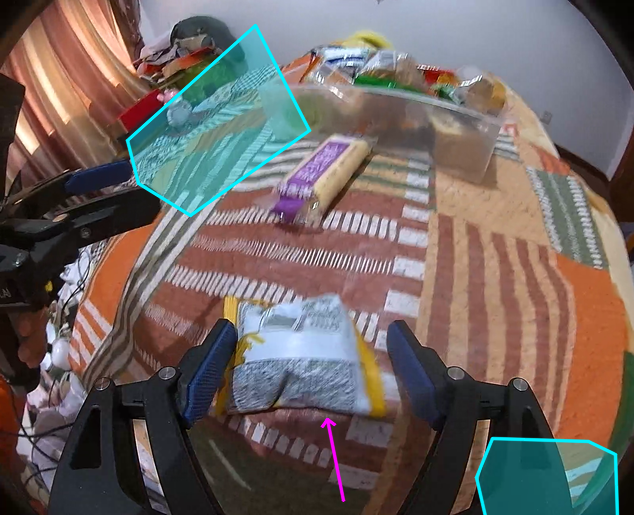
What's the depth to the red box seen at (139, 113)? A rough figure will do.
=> 0.73 m from the camera.
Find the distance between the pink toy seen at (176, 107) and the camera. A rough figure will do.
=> It's 0.79 m away.
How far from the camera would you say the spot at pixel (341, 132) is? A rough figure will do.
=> It's about 0.21 m away.
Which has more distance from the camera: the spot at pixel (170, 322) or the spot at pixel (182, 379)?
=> The spot at pixel (170, 322) is further.
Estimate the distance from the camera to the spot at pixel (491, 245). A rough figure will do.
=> The camera is 0.13 m from the spot at pixel (491, 245).
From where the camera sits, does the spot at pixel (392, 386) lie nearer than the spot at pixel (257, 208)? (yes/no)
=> Yes.
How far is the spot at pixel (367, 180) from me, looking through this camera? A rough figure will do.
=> I'd estimate 0.18 m.
